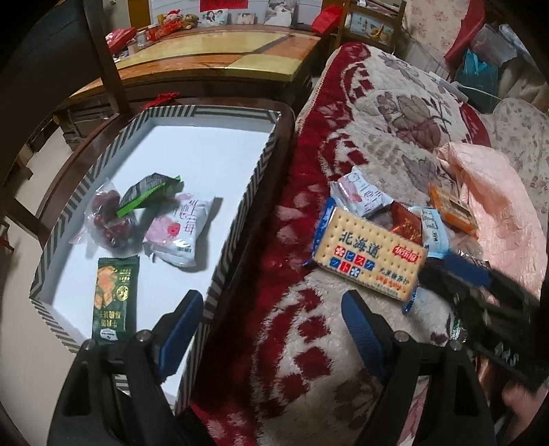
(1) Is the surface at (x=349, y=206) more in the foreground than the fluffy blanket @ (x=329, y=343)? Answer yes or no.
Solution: no
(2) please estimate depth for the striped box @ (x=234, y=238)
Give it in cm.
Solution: about 16.8 centimetres
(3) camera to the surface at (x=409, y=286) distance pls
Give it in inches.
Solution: about 6.5 inches
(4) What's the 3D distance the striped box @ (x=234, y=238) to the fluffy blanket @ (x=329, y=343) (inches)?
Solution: about 4.9 inches
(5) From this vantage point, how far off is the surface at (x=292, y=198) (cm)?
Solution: about 24.5 centimetres
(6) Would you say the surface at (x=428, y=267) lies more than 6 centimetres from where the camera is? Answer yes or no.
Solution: yes
